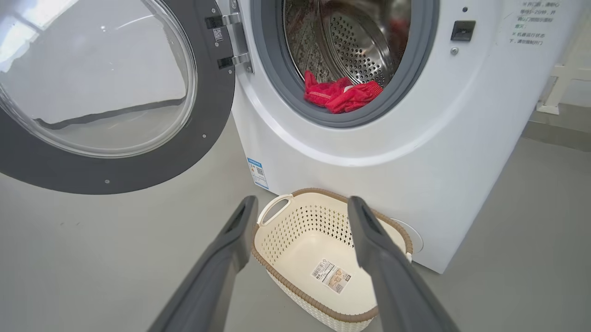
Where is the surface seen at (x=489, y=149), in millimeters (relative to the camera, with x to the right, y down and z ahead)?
(265, -48, 299)

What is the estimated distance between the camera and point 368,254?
0.081 meters

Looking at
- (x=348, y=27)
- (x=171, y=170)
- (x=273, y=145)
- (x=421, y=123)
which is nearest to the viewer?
(x=421, y=123)

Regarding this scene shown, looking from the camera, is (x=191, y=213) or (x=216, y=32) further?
(x=191, y=213)

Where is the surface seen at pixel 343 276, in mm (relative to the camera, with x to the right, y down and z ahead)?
(117, 220, 537)

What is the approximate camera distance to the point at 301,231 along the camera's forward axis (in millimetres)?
633

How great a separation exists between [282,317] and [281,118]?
45.5 cm

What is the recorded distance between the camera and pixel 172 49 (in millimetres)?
409

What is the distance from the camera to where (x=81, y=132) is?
1.260 feet

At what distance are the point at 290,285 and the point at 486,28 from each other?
17.71 inches

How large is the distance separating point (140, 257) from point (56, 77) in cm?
50.4

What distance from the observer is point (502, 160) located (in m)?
0.296

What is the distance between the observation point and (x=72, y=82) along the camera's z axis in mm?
354

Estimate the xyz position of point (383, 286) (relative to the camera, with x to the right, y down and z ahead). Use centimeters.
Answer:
(2.7, 3.1, 6.8)

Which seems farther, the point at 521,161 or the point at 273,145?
the point at 521,161

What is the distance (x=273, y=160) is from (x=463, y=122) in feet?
1.485

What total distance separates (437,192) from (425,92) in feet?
0.554

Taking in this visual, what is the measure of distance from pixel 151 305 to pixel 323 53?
2.931 ft

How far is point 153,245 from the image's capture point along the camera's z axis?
68.6 centimetres

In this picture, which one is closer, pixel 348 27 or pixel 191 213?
pixel 348 27

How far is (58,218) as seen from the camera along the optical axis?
33.38 inches

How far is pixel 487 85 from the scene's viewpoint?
0.864 feet

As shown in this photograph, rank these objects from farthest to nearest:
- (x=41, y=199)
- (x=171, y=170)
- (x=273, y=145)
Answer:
(x=41, y=199) > (x=273, y=145) > (x=171, y=170)
